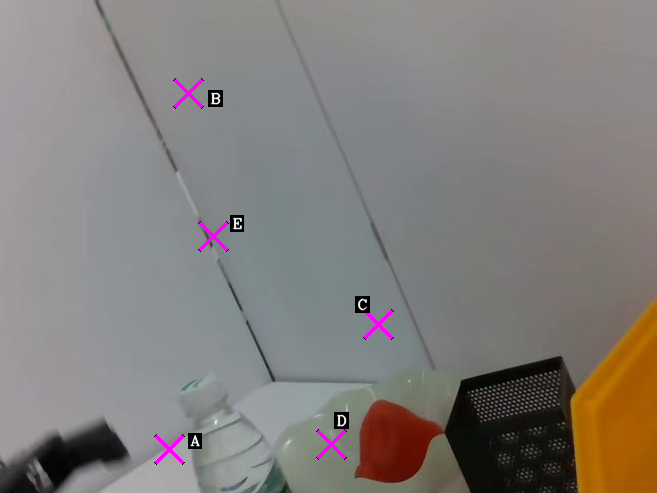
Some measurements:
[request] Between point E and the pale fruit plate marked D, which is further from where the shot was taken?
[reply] Point E
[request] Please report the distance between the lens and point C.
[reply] 0.769 m
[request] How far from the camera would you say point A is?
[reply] 0.923 m
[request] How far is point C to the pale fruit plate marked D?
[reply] 0.184 m
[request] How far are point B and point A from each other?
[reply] 0.517 m
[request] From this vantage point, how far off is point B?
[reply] 0.878 m
